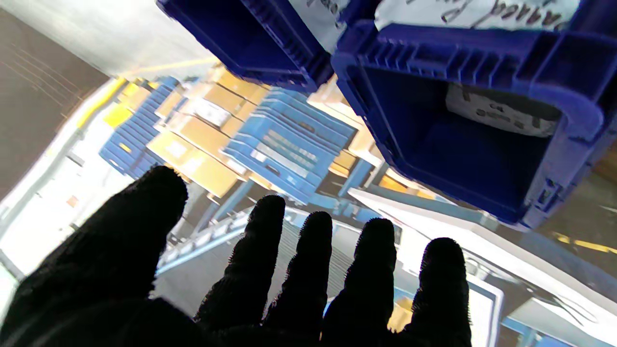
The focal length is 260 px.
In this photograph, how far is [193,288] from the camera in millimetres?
446

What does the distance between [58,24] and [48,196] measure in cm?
47.5

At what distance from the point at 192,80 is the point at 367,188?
0.43m

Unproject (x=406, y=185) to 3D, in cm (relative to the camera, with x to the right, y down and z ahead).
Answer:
(18.8, 1.3, 45.1)

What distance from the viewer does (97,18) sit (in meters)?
0.66

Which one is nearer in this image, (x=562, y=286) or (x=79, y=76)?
(x=562, y=286)

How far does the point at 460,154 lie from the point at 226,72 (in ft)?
1.56

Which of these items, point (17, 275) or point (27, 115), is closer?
point (17, 275)

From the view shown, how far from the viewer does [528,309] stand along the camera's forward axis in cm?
38.0

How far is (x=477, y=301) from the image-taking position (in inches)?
15.40

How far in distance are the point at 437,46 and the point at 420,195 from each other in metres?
0.30

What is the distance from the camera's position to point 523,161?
365 mm

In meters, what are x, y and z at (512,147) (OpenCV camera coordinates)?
(0.312, -0.044, 0.376)

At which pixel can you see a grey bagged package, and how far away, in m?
(502, 112), 0.350 m

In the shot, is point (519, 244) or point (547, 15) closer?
point (547, 15)

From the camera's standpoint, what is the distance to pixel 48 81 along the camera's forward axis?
63.0cm

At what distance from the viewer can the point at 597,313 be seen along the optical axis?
1.208 ft

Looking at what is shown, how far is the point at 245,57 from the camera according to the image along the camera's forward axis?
1.685ft
